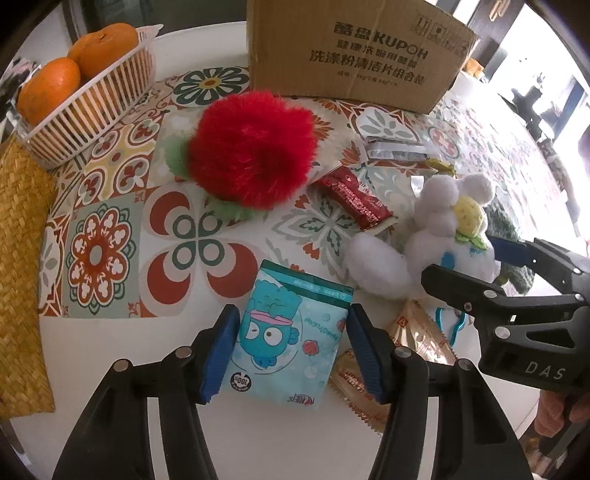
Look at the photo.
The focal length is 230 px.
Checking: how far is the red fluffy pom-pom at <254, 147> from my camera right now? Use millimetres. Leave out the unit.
102

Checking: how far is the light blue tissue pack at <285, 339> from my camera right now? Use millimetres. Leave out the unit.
104

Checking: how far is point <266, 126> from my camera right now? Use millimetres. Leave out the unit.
102

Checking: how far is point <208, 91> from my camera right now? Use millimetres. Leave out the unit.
194

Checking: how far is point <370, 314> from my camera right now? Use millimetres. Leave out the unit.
142

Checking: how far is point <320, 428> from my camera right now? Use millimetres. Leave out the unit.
114

